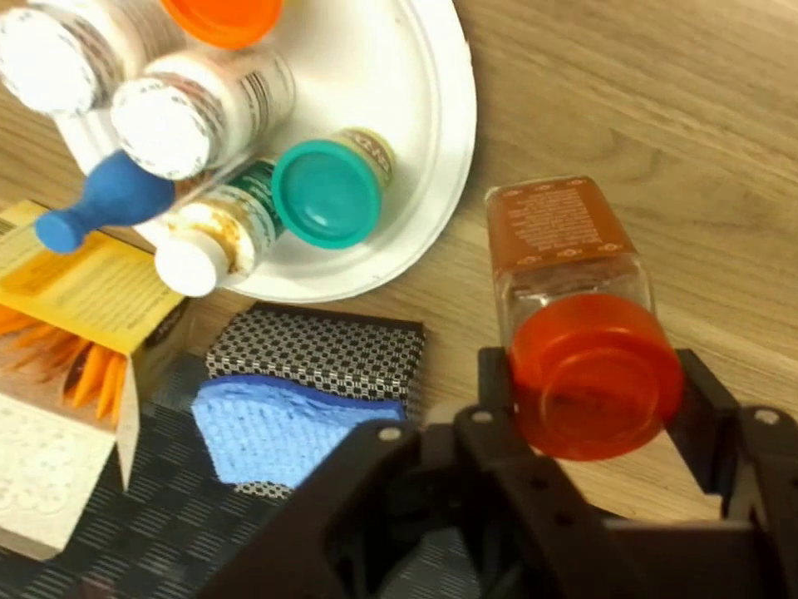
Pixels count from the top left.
Filling the blank in 'the red lid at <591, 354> is to the ___ of the white-capped bottle at <206, 102>', which word makes it false, left or right? Return JSON.
Answer:
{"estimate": "left"}
With columns numbered from the right edge, is the column shift that would bring the white-capped bottle at <206, 102> to the centre negative or positive? Return JSON.
Answer:
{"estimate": "negative"}
A curtain is lowered over the photo from its top edge. Which of the white-capped bottle at <206, 102> or the red lid gets covered first? Return JSON.
Answer:
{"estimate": "the white-capped bottle"}
For an observer way out past the white-capped bottle at <206, 102> and the red lid, facing the camera, which would be the foreground object, the white-capped bottle at <206, 102> or the red lid? Return JSON.
Answer:
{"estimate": "the white-capped bottle"}
